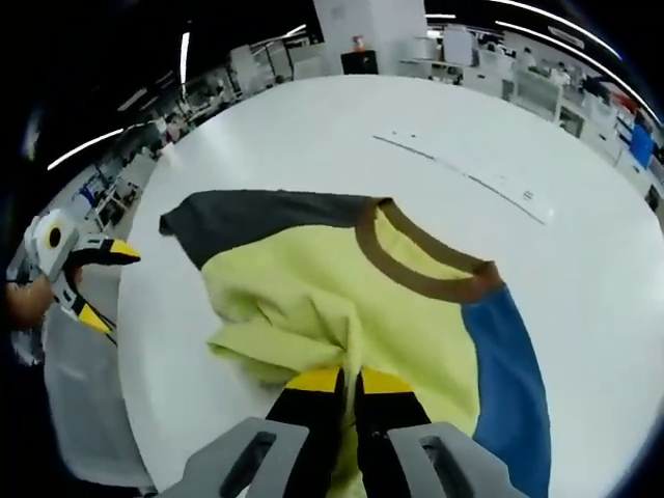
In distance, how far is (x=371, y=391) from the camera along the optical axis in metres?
0.086

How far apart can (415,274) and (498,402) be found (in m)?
0.121

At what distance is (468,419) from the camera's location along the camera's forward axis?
0.098 meters

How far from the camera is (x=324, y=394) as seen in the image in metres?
0.082

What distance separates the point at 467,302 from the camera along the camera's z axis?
0.485 feet

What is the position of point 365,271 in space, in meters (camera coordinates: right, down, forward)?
(0.017, 0.003, 0.178)

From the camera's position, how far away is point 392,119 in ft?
1.190

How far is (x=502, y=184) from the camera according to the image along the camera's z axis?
21.6 cm

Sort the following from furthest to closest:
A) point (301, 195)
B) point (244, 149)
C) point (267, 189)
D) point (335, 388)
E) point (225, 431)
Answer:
point (244, 149) > point (267, 189) > point (301, 195) > point (225, 431) > point (335, 388)

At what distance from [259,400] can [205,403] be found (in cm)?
6.3

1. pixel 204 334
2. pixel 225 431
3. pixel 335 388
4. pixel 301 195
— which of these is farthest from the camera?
pixel 301 195

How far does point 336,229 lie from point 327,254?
0.111ft

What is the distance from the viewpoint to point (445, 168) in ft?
0.812

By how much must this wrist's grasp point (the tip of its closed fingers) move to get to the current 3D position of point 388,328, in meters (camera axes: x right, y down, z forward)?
(0.019, -0.013, 0.017)

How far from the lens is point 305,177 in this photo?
289 mm

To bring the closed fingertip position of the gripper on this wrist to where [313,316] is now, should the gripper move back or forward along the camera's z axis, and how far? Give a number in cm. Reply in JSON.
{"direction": "forward", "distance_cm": 2.1}

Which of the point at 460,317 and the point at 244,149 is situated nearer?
the point at 460,317

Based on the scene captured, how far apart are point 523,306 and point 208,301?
30.4 centimetres

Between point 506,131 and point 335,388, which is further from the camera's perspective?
point 506,131

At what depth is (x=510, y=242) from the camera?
0.564 ft

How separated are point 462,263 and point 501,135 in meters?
0.345

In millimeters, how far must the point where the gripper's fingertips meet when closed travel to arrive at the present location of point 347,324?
24

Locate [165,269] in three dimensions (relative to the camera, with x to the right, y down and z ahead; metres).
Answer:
(-0.274, 0.003, 0.255)

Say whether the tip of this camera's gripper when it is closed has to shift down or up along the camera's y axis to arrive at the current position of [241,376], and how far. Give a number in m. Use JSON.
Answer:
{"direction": "down", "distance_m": 0.034}

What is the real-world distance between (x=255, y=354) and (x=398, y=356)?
0.321 feet

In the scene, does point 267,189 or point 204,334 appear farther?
point 267,189

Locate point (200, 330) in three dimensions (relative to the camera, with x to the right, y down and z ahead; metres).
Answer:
(-0.148, 0.065, 0.185)
